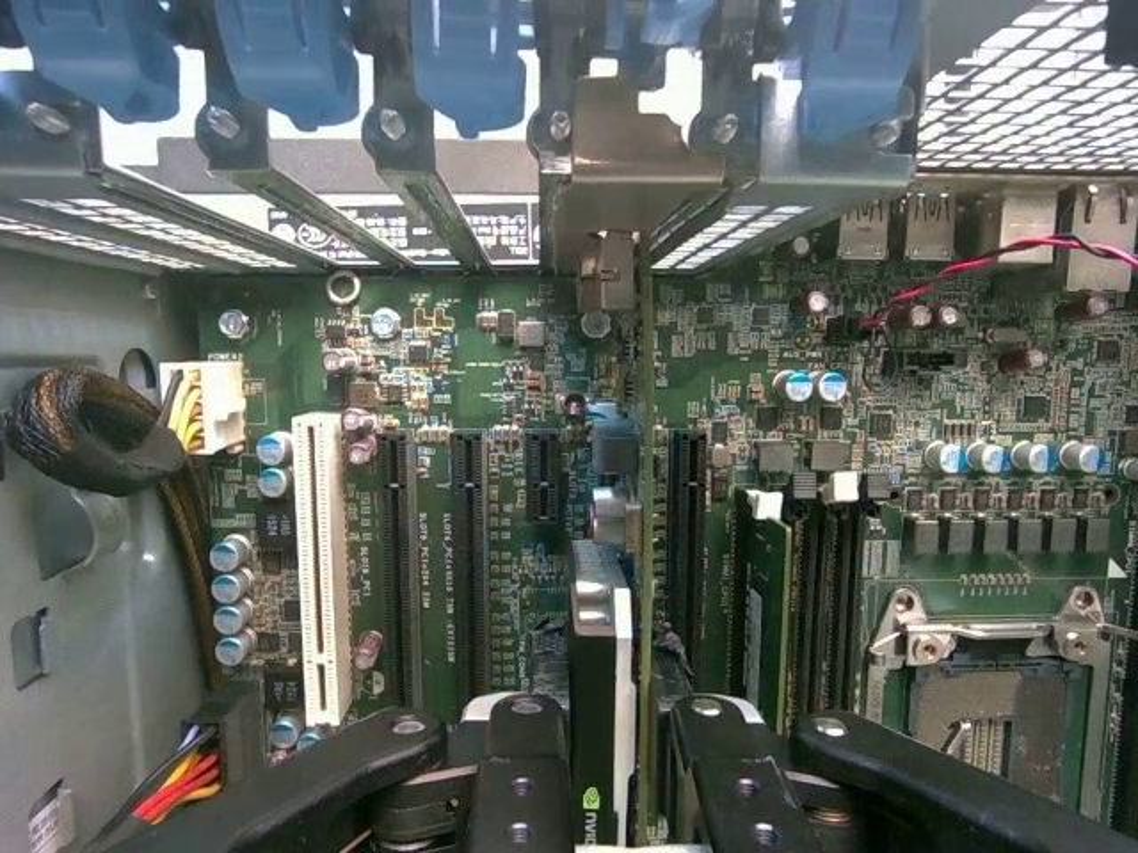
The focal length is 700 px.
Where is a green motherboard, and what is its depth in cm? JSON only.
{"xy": [447, 356], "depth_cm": 19.7}
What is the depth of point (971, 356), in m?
0.20
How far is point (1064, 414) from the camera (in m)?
0.20
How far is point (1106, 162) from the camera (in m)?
0.16
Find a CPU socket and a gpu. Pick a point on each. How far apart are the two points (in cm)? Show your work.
CPU socket: pixel (989, 658), depth: about 21.1 cm
Gpu: pixel (601, 669), depth: about 13.4 cm
Gap across the image: about 12.4 cm
Depth gap = 21.1 - 13.4 = 7.7 cm
Total distance = sqrt(gap across the image^2 + depth gap^2) = sqrt(12.4^2 + 7.7^2) = 14.6 cm
